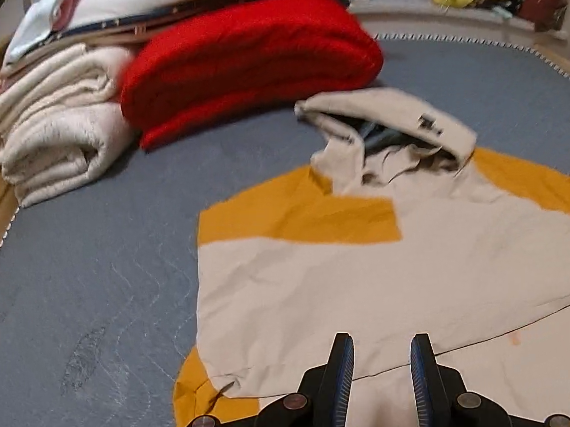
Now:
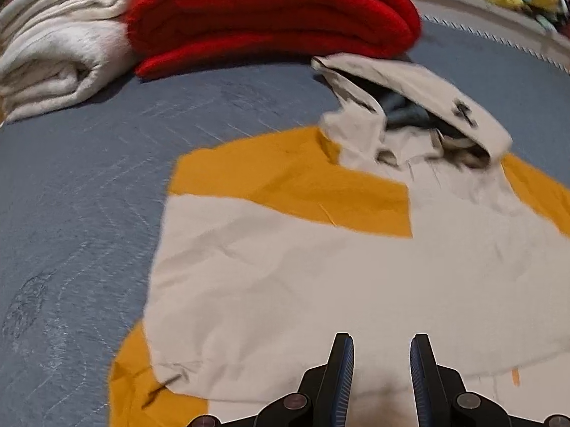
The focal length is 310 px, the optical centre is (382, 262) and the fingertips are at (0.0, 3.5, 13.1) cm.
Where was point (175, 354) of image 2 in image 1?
[226, 366]
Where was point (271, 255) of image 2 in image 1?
[291, 276]
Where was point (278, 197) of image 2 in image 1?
[287, 230]
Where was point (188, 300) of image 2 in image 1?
[231, 322]
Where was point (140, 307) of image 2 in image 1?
[191, 338]
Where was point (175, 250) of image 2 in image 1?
[213, 287]
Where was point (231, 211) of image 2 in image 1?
[252, 248]
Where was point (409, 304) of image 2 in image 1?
[410, 296]
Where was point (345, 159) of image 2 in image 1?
[337, 188]
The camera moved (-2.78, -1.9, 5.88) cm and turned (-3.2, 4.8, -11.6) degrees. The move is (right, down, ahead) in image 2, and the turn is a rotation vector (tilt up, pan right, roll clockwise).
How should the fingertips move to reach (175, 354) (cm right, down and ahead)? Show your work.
Same point in image 1: (226, 366)
Lens distortion: too large to triangulate
Estimated depth: about 19.3 cm
Right of the camera: about -16.1 cm
Down from the camera: about 7.2 cm
Offset = (right, down, depth) - fingertips = (-16.1, 7.2, 19.3) - (0.0, 3.5, 13.1) = (-16.1, 3.7, 6.2) cm
Would the fingertips close on that exact spot? no
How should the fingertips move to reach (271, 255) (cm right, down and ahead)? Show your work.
Same point in image 1: (291, 276)
Lens distortion: small
With the camera's turn undone = (291, 276) rotated by (3.2, -4.8, 11.6) degrees = (263, 237)
Shift in y = 237 - 255 = -18 px
Pixels from centre = 237 - 262 = -25 px
Depth = (focal length * move down - pixels from centre * move ahead) / shift = (310 * (-1.9) - (-25) * 5.88) / (-18) = (-589 - (-147)) / (-18) = -442 / (-18) = 24.6 cm
Right of the camera: about -9.3 cm
Down from the camera: about -0.6 cm
Offset = (right, down, depth) - fingertips = (-9.3, -0.6, 24.6) - (0.0, 3.5, 13.1) = (-9.3, -4.1, 11.5) cm
Would the fingertips close on that exact spot? no
